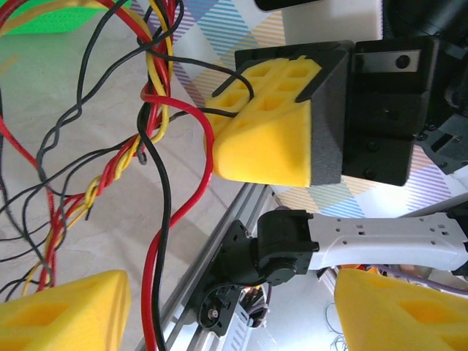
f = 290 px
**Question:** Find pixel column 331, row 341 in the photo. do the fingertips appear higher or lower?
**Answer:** Higher

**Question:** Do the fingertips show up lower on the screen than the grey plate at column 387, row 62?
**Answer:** Yes

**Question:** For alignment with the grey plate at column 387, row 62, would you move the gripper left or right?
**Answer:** Right

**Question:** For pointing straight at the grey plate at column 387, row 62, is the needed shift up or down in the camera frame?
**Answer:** Up

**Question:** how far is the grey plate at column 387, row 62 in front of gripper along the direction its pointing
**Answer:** 6.9 cm

